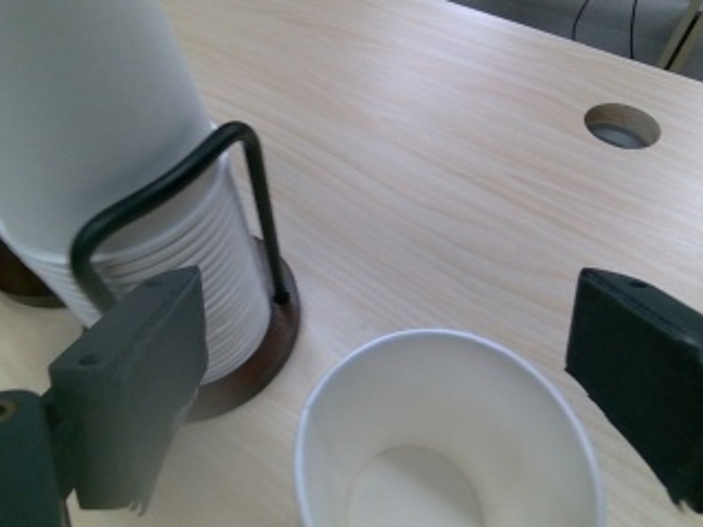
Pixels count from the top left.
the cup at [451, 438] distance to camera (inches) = 8
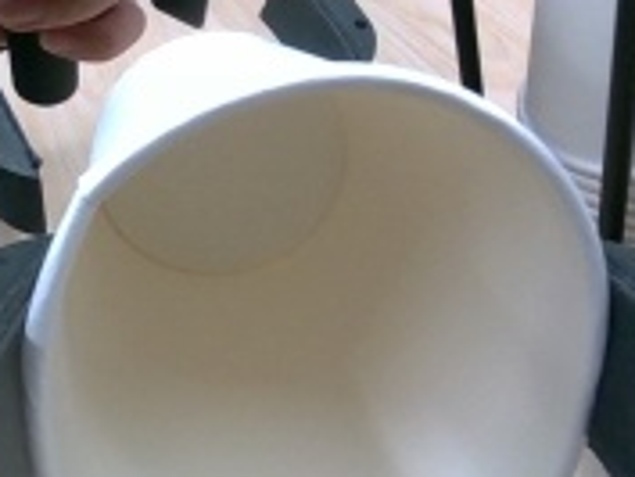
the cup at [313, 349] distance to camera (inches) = 6
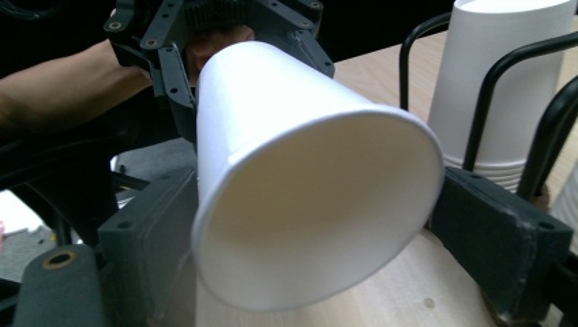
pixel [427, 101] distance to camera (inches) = 14
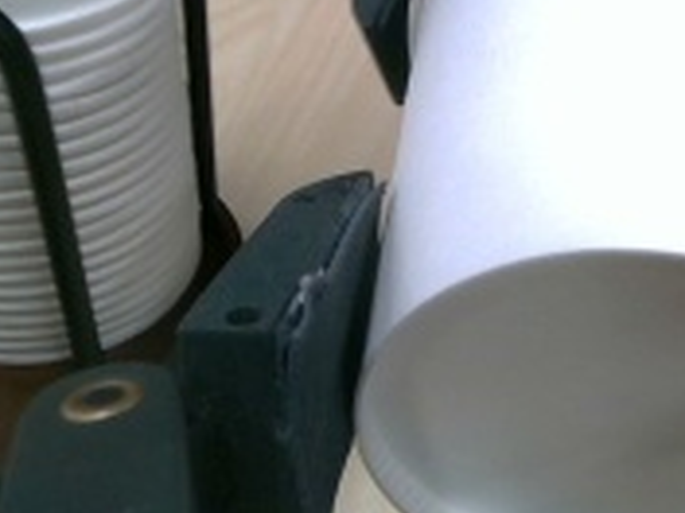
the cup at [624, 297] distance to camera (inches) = 3
